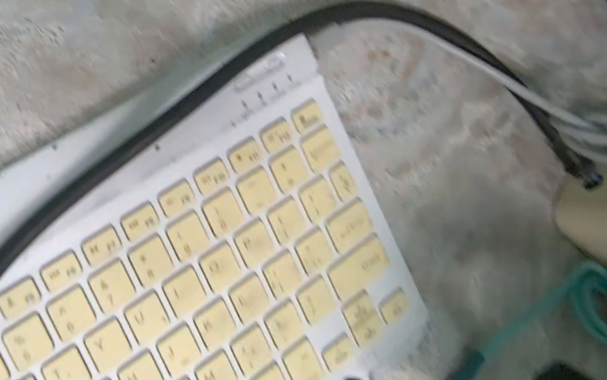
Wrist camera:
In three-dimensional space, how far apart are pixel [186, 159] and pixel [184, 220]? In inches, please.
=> Approximately 0.9 inches
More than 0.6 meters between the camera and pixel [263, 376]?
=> No
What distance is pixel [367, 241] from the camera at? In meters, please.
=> Approximately 0.259 meters
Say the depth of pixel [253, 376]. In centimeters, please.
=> Approximately 23.3 centimeters
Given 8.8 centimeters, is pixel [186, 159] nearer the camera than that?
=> No
